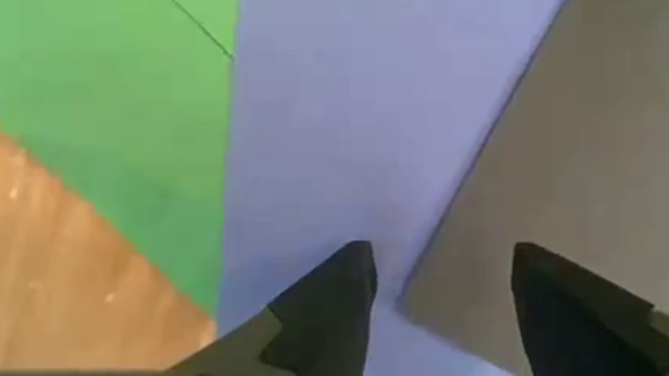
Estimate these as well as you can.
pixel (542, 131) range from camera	0.12 m
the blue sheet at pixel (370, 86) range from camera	0.11 m
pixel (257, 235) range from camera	0.10 m
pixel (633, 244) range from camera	0.13 m
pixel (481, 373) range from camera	0.12 m
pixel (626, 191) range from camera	0.13 m
